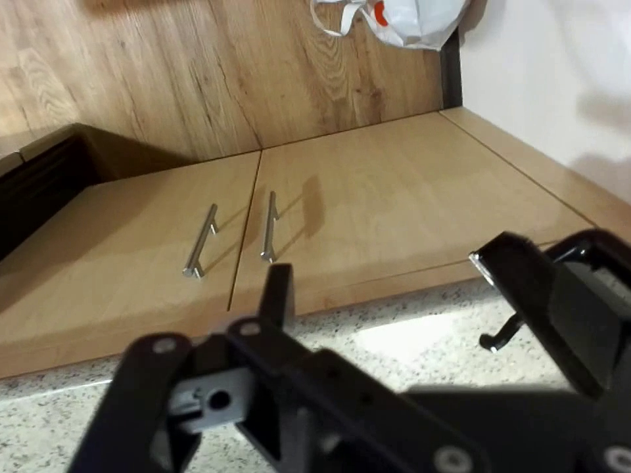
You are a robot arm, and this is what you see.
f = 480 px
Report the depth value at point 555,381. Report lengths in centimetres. About 43 cm.
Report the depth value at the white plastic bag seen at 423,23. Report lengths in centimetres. About 76 cm.
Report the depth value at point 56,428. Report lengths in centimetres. About 42 cm.
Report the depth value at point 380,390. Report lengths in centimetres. About 9 cm.
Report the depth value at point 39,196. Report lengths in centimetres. About 97 cm.
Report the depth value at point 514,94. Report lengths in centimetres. About 80 cm.
